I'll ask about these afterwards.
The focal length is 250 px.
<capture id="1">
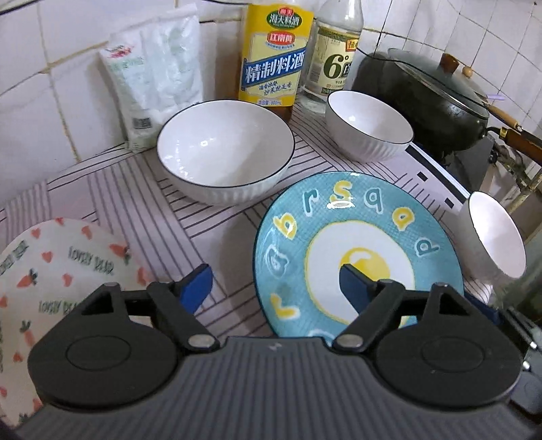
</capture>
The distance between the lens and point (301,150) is 30.6 cm.
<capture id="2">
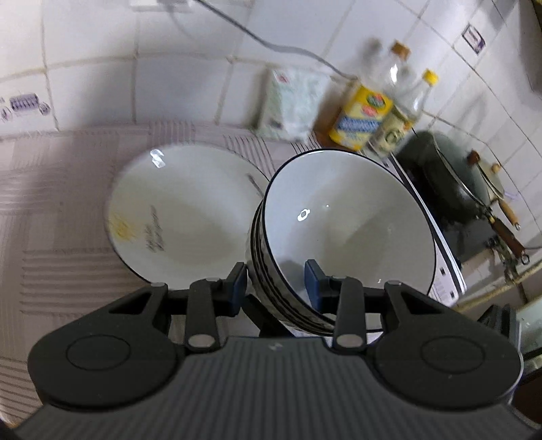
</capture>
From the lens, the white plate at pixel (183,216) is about 31.1 cm away.
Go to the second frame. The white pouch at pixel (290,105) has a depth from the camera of 39.3 cm.
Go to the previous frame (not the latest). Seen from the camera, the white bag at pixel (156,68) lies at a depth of 20.2 cm.
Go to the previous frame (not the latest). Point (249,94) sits 28.1 cm from the camera.
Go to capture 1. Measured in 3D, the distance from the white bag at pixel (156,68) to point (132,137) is 8.4 cm.
